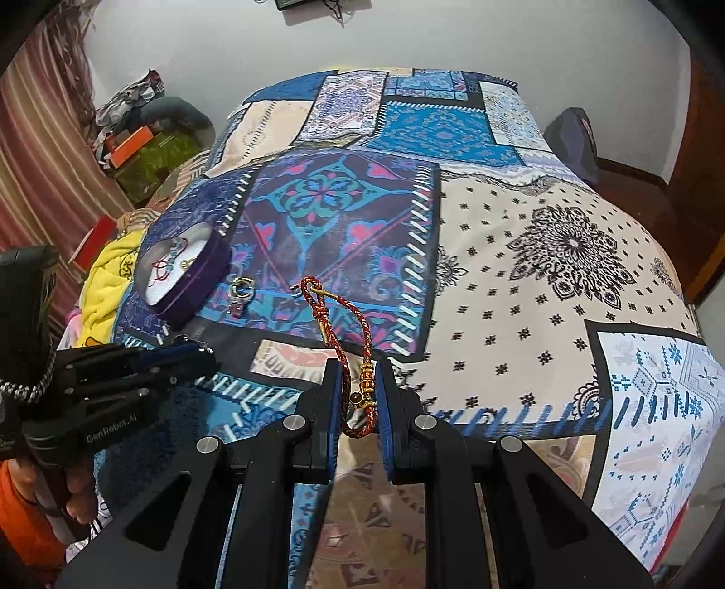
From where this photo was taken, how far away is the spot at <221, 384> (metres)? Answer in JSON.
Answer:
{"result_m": 0.173}
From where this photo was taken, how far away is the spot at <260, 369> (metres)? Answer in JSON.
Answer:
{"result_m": 0.176}
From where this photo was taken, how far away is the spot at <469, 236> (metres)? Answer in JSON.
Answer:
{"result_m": 0.193}
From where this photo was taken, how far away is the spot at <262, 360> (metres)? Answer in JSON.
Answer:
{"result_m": 0.180}
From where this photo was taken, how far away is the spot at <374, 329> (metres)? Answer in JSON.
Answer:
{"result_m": 0.186}
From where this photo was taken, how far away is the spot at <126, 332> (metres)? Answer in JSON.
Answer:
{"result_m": 0.213}
